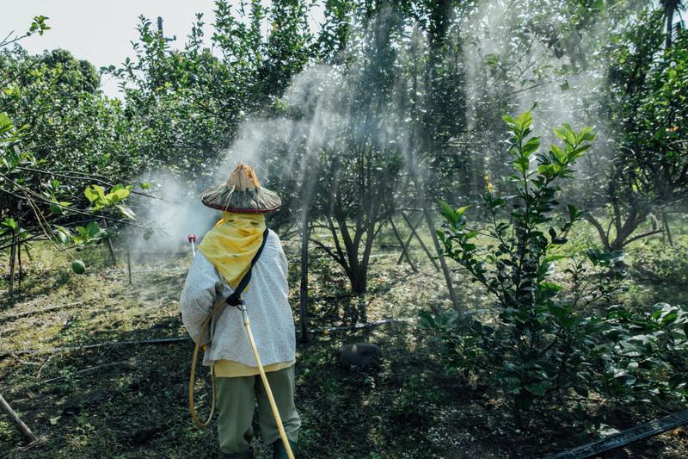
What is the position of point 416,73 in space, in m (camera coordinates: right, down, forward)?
(0.78, -1.67, 5.04)

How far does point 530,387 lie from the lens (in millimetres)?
2861

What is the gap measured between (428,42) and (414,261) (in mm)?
5850

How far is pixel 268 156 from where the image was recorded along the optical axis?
526 centimetres

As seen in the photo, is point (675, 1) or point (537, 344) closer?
point (537, 344)

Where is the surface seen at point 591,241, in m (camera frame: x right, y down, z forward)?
(5.26, 0.26, 10.02)

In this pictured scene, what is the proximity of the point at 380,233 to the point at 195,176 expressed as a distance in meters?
8.34

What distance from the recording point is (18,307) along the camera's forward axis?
690 centimetres

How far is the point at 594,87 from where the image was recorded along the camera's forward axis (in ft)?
20.9

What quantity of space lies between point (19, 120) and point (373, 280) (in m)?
5.61

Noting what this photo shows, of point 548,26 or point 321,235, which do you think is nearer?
point 548,26

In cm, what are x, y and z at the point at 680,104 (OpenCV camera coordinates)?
(370, -137, 516)

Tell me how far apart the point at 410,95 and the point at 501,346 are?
2.90 m

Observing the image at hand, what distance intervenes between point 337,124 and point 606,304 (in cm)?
438

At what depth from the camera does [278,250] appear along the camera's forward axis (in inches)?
110

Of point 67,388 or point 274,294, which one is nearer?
point 274,294

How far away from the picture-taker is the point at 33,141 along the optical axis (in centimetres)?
520

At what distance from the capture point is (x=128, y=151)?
629 cm

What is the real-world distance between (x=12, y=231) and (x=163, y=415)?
1824 mm

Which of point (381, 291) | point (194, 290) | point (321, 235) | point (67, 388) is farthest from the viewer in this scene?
point (321, 235)

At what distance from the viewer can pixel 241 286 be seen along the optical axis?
2.55 meters

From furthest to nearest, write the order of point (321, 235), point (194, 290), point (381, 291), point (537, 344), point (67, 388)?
point (321, 235) → point (381, 291) → point (67, 388) → point (537, 344) → point (194, 290)

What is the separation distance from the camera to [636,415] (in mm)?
3635
